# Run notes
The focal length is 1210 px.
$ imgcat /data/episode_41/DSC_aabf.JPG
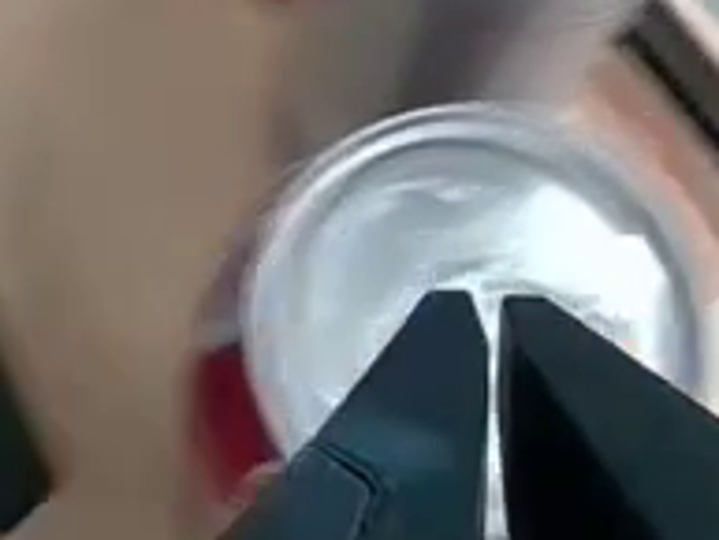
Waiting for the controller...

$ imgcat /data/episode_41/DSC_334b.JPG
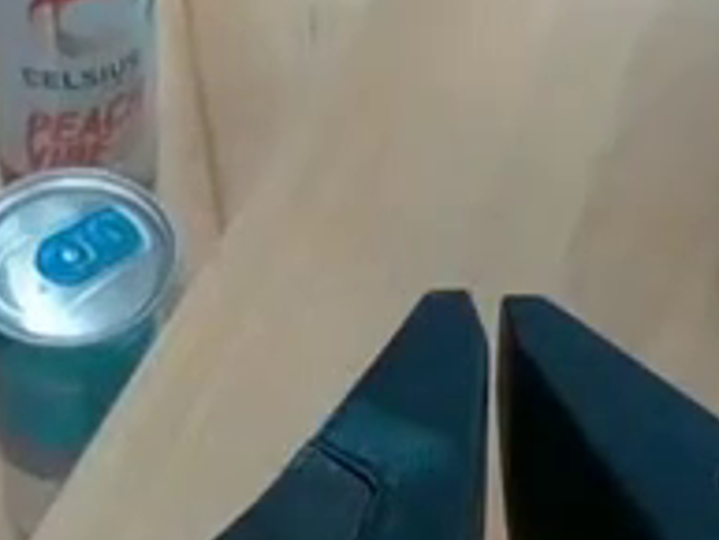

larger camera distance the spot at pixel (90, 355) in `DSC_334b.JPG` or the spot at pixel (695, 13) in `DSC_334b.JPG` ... the spot at pixel (695, 13) in `DSC_334b.JPG`
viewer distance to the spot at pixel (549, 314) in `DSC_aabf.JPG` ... 10.0 cm
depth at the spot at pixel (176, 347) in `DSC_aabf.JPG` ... 25.5 cm
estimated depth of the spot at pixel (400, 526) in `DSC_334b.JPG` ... 6.6 cm
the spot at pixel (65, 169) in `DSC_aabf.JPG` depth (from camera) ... 26.3 cm
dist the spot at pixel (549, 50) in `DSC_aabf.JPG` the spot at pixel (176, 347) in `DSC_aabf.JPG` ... 11.1 cm
